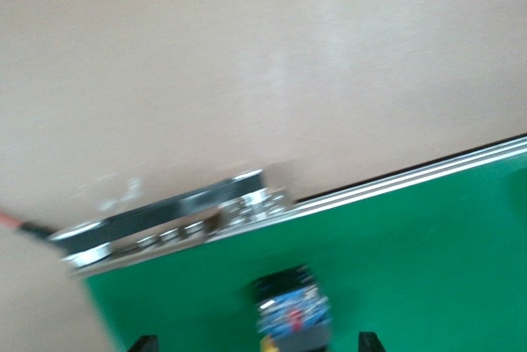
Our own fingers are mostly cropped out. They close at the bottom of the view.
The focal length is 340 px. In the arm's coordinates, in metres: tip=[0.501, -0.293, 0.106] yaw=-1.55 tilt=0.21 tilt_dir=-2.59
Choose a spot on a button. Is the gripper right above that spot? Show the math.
Button: pixel (294, 325)
Going straight down, the gripper lands at: (257, 306)
Offset right in the image ≈ 0.021 m
Offset up in the image ≈ -0.012 m
Image right, in the arm's axes = (cos(yaw), sin(yaw)) = (cos(-1.55), sin(-1.55)) = (0.021, -1.000)
Image up, in the arm's axes = (-sin(yaw), cos(yaw)) = (1.000, 0.021)
Move = offset right × image right + offset up × image up = 0.021 × (0.021, -1.000) + (-0.012) × (1.000, 0.021) = (-0.012, -0.021) m
Target = tip + move = (0.501, -0.293) + (-0.012, -0.021) = (0.489, -0.314) m
Length of the move = √((-0.012)² + (-0.021)²) = 0.024 m
Lined up (within 0.02 m)? 0.024 ≥ 0.02, so no
